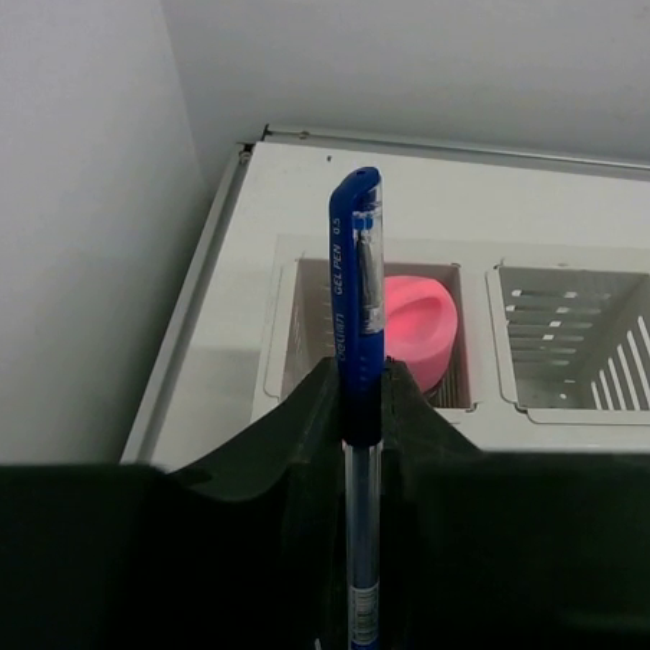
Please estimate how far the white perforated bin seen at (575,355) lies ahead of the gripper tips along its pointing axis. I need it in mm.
105 millimetres

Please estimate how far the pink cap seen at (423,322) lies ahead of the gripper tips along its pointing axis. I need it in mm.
52 millimetres

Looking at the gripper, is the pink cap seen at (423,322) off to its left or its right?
Right

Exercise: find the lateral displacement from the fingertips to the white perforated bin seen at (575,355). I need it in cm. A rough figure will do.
12 centimetres right

